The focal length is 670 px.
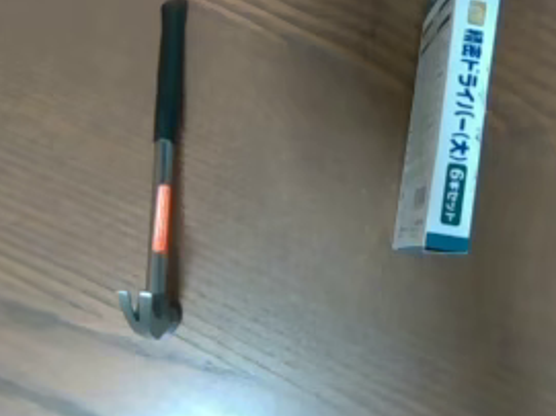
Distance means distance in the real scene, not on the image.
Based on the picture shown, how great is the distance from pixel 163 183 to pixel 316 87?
10.3cm

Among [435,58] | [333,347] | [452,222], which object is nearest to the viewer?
[452,222]

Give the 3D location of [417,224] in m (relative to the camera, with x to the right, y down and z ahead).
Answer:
(0.066, 0.008, 0.313)

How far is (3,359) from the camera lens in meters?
0.375

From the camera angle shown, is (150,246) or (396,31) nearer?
(150,246)

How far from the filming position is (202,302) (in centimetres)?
37.4

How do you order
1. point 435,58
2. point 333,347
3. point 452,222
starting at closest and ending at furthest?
point 452,222, point 435,58, point 333,347

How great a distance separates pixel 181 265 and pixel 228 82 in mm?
107

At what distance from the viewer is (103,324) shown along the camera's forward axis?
1.229 feet

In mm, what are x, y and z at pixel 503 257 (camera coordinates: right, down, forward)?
(128, 28, 370)

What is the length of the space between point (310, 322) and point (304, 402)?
0.044 meters

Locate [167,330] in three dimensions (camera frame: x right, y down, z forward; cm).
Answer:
(-6.0, 6.7, 36.9)

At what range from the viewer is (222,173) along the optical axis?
37.9cm

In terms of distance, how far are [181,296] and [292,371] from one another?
74mm

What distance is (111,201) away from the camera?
380mm

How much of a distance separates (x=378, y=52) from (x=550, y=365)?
20.3cm

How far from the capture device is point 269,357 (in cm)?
37.0

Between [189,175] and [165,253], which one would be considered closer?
[165,253]

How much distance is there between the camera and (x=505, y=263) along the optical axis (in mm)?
370

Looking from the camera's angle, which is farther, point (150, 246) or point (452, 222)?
point (150, 246)

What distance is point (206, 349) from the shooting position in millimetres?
371

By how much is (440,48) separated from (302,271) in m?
0.141

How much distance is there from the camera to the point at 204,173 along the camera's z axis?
0.380 meters
